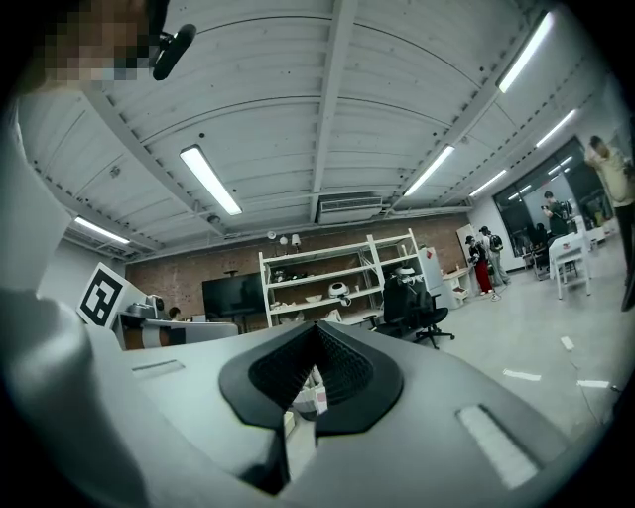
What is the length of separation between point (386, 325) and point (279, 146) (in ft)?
9.21

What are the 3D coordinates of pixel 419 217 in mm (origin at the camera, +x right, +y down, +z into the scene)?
(2785, -838, 3621)

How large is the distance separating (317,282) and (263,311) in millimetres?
1146

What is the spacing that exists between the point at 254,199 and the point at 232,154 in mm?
921

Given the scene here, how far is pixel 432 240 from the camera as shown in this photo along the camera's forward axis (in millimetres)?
3451

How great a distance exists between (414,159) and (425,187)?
1233mm

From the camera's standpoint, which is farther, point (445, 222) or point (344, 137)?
point (445, 222)

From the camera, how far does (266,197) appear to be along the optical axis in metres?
2.32

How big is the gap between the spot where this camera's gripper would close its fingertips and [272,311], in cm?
234.0

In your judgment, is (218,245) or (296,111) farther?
(218,245)

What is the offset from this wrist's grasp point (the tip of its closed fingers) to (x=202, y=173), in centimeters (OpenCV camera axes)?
(-113.2, -79.5, 106.1)

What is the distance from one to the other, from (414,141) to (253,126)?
6.862 feet

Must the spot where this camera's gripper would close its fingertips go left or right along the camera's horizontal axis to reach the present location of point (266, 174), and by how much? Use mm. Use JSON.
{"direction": "left", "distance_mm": 709}

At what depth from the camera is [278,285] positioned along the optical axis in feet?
7.37

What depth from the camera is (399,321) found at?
1.62 m

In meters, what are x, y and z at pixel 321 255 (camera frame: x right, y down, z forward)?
(0.069, 0.133, 2.698)

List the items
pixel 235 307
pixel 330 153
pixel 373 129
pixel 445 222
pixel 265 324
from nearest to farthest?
pixel 373 129 → pixel 330 153 → pixel 235 307 → pixel 265 324 → pixel 445 222

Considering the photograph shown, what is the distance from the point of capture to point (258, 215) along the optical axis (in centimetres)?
279.3

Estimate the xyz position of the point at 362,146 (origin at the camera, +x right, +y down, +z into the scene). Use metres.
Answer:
(0.586, -1.345, 1.705)

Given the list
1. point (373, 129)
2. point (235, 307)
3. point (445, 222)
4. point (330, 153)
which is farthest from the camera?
point (445, 222)

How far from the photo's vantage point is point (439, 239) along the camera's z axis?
11.452 ft

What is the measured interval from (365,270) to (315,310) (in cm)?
131.0

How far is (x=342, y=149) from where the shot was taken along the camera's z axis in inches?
67.86

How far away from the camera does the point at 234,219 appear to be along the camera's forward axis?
2.72m

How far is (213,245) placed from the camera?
9.135ft

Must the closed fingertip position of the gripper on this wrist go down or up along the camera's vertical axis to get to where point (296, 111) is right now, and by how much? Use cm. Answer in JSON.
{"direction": "up", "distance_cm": 138.6}

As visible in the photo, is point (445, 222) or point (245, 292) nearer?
point (245, 292)
